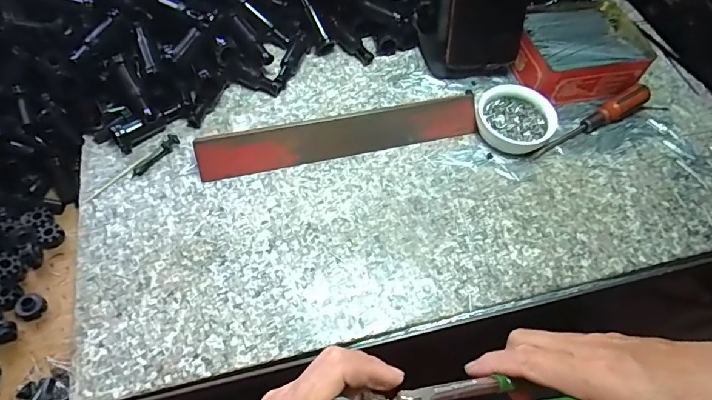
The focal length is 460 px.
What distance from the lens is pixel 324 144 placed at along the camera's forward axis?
0.43 m

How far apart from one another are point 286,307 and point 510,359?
0.530 ft

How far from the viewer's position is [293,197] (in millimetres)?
402

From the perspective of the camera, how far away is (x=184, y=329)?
1.100 feet

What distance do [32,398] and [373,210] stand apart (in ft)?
0.93

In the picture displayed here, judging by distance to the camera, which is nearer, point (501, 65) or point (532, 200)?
point (532, 200)

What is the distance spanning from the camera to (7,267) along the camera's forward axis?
0.36m

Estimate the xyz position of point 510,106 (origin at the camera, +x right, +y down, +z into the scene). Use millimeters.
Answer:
(156, -94, 465)

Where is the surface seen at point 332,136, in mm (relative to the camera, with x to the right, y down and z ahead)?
(-22, -59, 427)

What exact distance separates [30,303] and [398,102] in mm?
365

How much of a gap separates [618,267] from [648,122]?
0.612 feet

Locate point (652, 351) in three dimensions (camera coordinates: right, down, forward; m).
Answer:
(0.166, 0.085, 0.258)

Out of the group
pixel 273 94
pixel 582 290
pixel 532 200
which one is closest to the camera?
pixel 582 290

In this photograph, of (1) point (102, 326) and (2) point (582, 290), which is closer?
(1) point (102, 326)

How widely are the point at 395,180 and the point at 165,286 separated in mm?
210

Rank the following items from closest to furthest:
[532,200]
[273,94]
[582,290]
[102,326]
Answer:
[102,326] < [582,290] < [532,200] < [273,94]

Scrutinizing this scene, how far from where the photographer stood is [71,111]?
42.9 cm

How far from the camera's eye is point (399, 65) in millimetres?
505

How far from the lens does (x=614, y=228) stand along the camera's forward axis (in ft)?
1.34

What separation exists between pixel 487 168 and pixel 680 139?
0.21 m

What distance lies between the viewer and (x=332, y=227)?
0.39 meters

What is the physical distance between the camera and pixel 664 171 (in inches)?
17.56

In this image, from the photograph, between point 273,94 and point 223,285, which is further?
point 273,94
